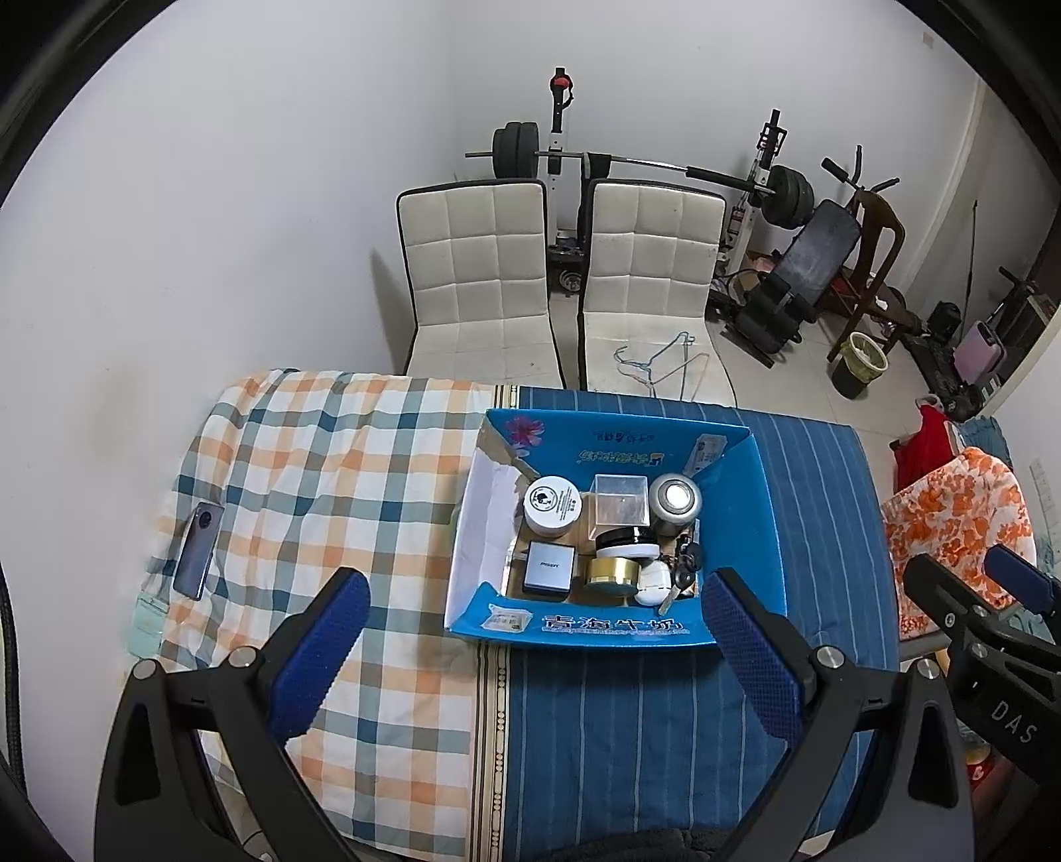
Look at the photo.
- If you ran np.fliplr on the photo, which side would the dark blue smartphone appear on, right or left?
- right
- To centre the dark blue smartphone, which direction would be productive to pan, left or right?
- left
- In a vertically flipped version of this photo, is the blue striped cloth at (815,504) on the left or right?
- right
